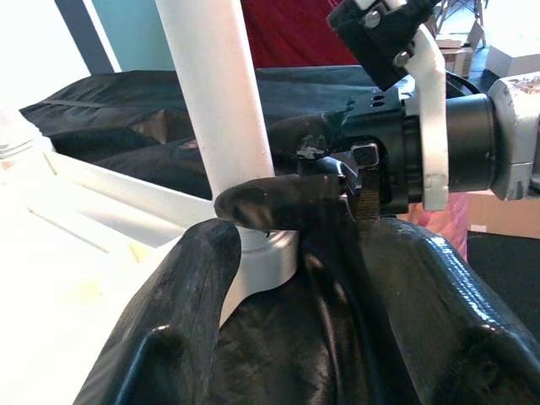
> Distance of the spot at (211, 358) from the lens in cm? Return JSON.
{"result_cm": 7.5}
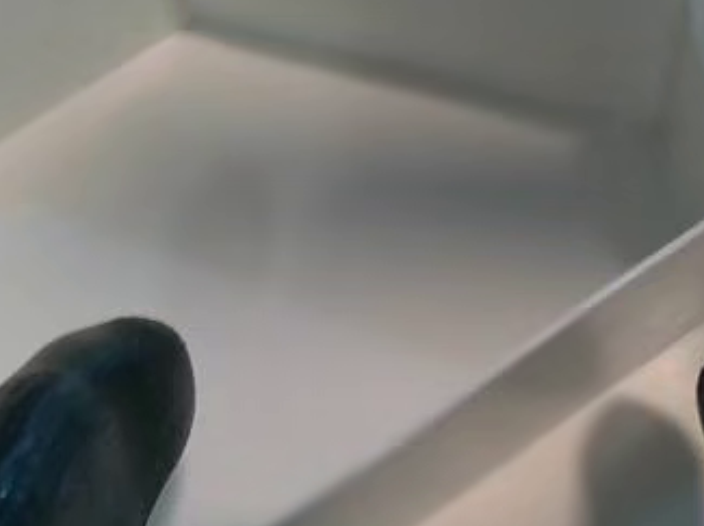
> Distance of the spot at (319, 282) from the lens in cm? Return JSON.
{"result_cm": 14.5}
